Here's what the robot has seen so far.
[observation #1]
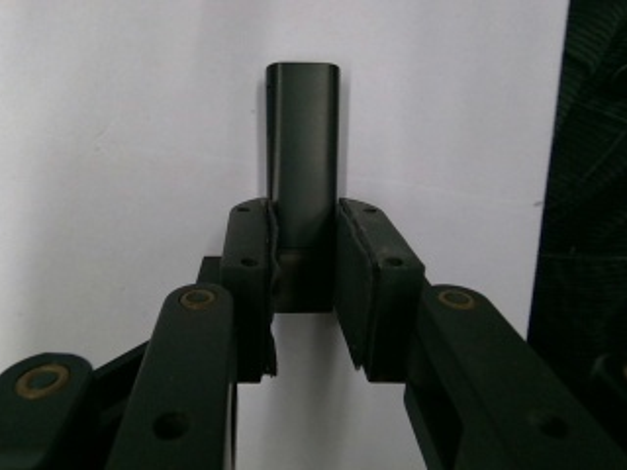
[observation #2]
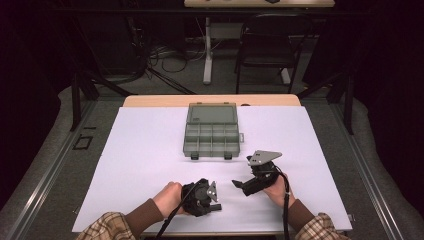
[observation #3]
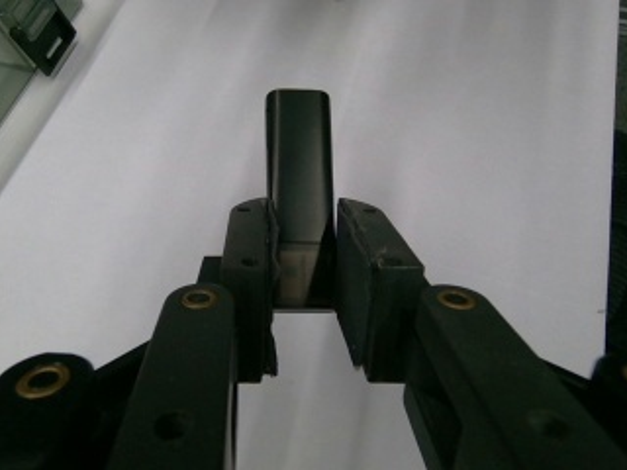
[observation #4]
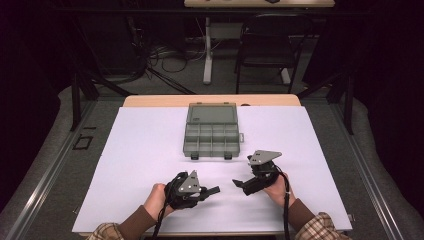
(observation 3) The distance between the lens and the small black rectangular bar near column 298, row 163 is 9.9 cm.
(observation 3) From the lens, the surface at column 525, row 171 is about 16.8 cm away.
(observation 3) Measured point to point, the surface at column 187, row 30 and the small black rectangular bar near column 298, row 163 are 14.2 cm apart.
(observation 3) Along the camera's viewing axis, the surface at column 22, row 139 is 17.5 cm out.
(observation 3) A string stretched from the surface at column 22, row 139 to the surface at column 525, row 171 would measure 20.9 cm.
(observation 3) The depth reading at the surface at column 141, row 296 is 14.8 cm.
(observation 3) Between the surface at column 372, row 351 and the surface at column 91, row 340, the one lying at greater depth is the surface at column 91, row 340.
